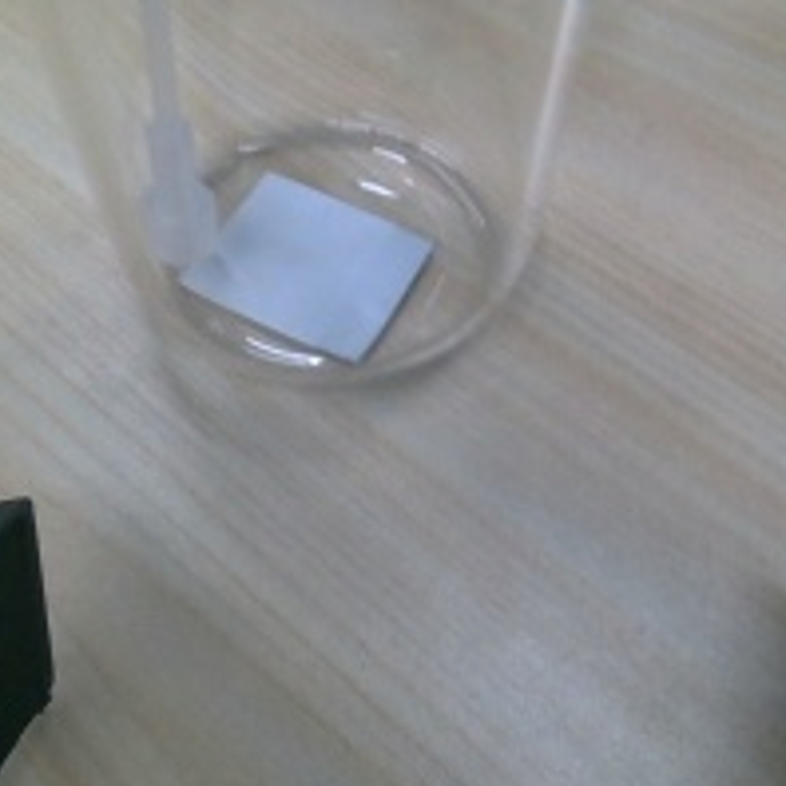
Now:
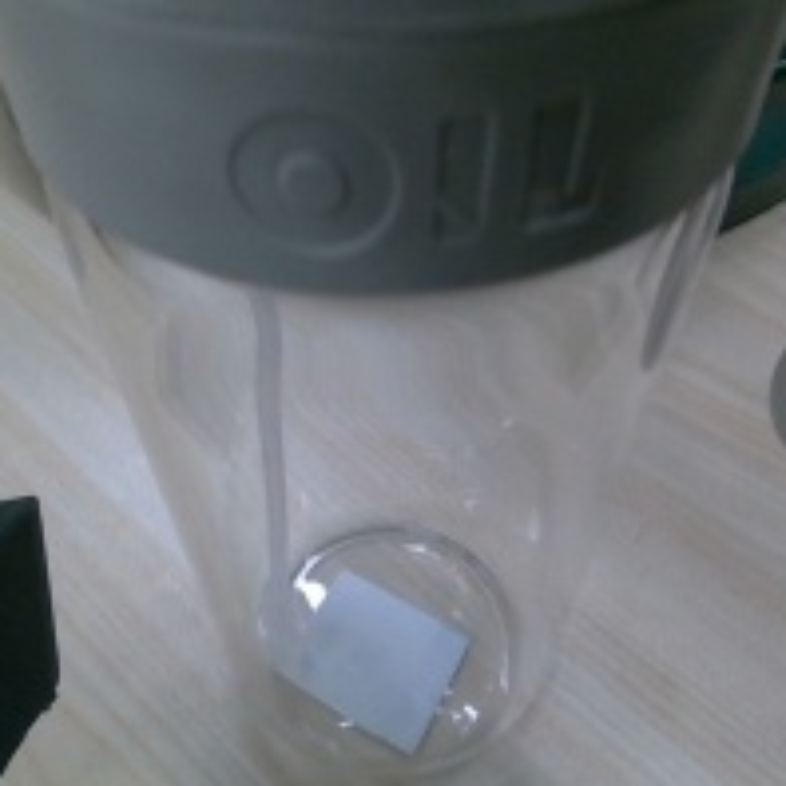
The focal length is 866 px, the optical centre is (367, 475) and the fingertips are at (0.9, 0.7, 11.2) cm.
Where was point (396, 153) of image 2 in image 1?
out of view
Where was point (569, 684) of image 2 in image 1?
[556, 294]
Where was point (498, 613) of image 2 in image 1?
[465, 216]
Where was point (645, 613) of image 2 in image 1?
[648, 215]
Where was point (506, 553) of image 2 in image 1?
[469, 152]
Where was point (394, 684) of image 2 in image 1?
[335, 293]
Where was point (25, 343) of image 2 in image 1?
out of view
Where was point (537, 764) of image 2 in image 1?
[517, 379]
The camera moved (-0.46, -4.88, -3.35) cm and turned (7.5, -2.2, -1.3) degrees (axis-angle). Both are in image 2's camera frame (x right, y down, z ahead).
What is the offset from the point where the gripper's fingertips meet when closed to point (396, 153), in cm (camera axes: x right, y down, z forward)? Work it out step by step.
Same point in image 1: out of view, so can't triangulate
Depth ≈ 8.1 cm
Right of the camera = (x − centre x) × depth / focal length = (396 − 367) × 8.1 / 866 = 0.3 cm
Down from the camera = (y − centre y) × depth / focal length = (153 − 475) × 8.1 / 866 = -3.0 cm
From the fingertips = (right, down, depth) − fingertips = (0.3, -3.0, 8.1) − (0.9, 0.7, 11.2) = (-0.6, -3.7, -3.1) cm
Would the fingertips close on that exact spot? no
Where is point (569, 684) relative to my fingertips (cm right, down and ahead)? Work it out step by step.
Same point in image 1: (556, 294)
Lens distortion: small
Corrected for the turn = (556, 294) rotated by (-7.5, 2.2, 1.3) degrees = (590, 413)
Shift in y = 413 − 684 = -271 px
Pixels from centre = 413 − 475 = -62 px
Depth = (focal length × move down − pixels from centre × move ahead) / shift = (866 × (-4.88) − (-62) × (-3.35)) / (-271) = (-4226.08 − 207.7) / (-271) = -4433.78 / (-271) = 16.4 cm
Right of the camera = (x − centre x) × depth / focal length = (569 − 367) × 16.4 / 866 = 3.8 cm
Down from the camera = (y − centre y) × depth / focal length = (684 − 475) × 16.4 / 866 = 4.0 cm
From the fingertips = (right, down, depth) − fingertips = (3.8, 4.0, 16.4) − (0.9, 0.7, 11.2) = (2.9, 3.3, 5.2) cm
Would the fingertips close on that exact spot? no
